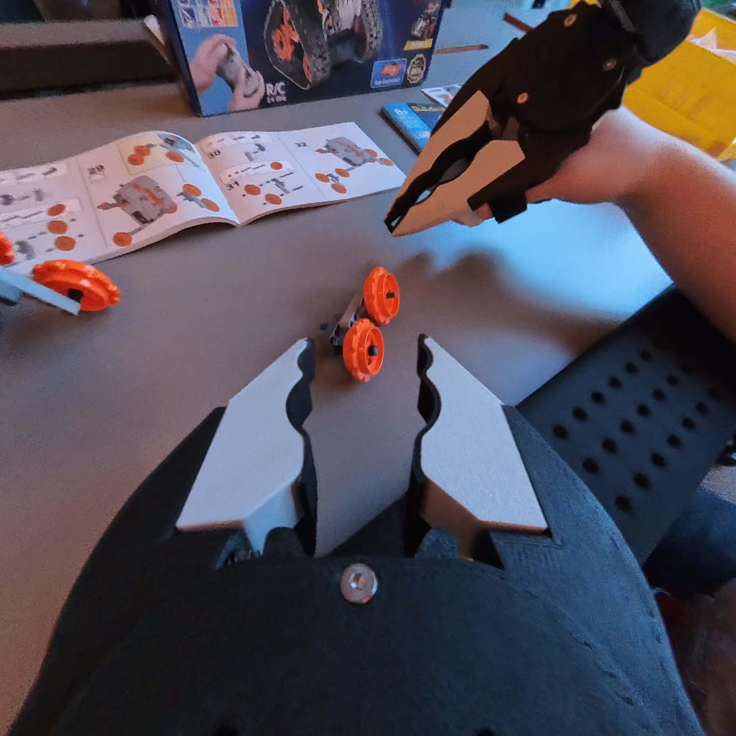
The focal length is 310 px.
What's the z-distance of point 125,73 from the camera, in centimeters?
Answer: Around 34.8 centimeters.
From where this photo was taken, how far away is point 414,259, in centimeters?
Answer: Depth: 27.3 centimeters.
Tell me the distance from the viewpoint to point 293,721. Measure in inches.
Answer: It's about 1.5 inches away.
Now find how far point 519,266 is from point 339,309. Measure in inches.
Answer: I'd say 7.0 inches.
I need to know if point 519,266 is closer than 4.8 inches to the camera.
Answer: No
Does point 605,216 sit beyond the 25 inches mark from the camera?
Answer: No
